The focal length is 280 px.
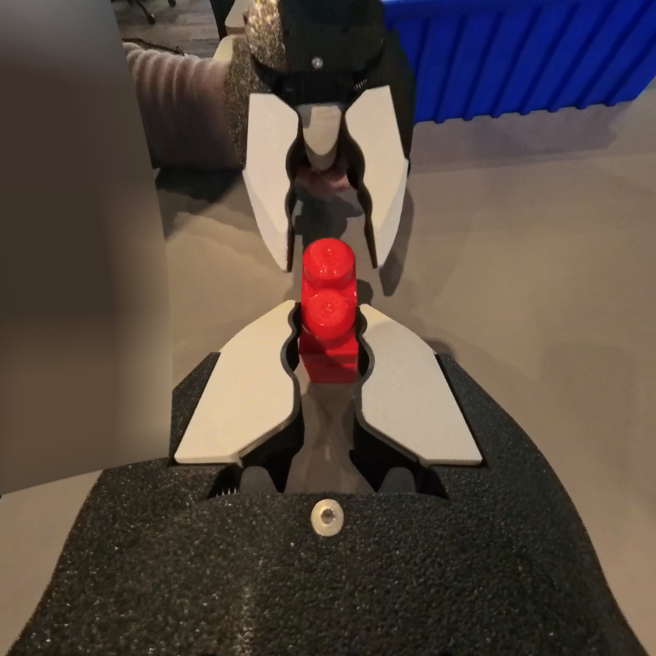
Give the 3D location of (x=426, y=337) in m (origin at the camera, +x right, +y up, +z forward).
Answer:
(0.073, -0.007, 0.204)

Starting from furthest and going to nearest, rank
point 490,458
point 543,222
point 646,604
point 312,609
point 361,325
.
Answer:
point 543,222
point 646,604
point 361,325
point 490,458
point 312,609

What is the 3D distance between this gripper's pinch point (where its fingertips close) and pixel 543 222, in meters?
0.232

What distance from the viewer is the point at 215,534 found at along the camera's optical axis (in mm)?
46

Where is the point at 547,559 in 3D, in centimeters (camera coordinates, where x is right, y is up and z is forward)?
(3.7, -3.9, 4.7)

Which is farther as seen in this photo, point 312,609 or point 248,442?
point 248,442

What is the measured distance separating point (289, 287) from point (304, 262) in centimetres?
8.9

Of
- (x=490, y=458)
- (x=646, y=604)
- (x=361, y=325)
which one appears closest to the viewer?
(x=490, y=458)

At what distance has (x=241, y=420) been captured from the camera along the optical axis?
7.0 centimetres

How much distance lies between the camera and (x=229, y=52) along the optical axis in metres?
0.408

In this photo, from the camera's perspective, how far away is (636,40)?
26.0 centimetres

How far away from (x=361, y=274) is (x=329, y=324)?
0.119 metres

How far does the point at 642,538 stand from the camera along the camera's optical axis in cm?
14.7

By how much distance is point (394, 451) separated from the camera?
0.213ft

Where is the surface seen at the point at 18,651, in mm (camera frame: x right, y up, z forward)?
(-43, -45, 38)

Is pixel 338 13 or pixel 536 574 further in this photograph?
pixel 338 13

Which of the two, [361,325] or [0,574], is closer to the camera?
[361,325]

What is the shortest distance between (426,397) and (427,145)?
0.322m

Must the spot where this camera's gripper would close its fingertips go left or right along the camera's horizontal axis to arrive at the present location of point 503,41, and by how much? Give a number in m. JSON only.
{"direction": "right", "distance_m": 0.162}

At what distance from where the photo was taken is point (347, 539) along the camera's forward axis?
0.150ft

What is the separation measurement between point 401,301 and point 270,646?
8.02 inches

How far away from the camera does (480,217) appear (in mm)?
251

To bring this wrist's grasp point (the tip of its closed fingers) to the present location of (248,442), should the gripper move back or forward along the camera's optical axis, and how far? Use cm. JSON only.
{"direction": "back", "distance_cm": 7.8}

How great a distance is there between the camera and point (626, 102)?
31.2 cm

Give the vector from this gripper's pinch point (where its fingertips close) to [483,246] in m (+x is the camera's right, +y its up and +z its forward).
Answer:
(0.135, 0.060, 0.094)

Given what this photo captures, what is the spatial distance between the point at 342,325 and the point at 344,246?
4.4 cm

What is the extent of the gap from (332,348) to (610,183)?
1.069ft
